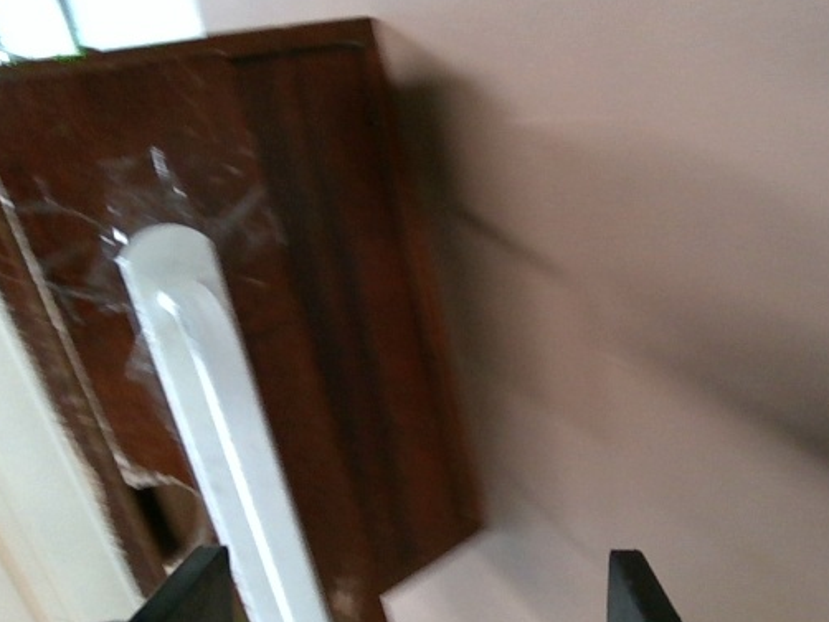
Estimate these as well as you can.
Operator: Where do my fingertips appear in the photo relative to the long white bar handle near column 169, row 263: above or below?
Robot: below
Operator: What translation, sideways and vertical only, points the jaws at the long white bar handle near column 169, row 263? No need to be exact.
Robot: 4 inches left, then 2 inches up
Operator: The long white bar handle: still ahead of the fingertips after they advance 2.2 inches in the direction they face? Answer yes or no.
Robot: yes
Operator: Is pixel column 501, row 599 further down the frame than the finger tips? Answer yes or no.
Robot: yes
